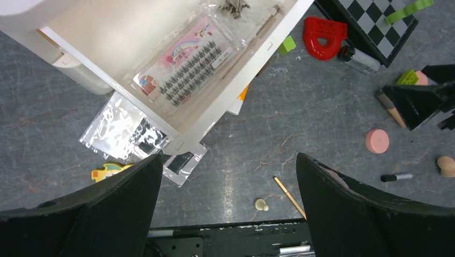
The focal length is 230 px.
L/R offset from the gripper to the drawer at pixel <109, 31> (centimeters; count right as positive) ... -11.7
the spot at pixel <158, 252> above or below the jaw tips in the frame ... below
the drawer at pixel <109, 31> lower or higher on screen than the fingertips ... higher
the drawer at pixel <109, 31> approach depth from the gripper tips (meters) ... 0.139
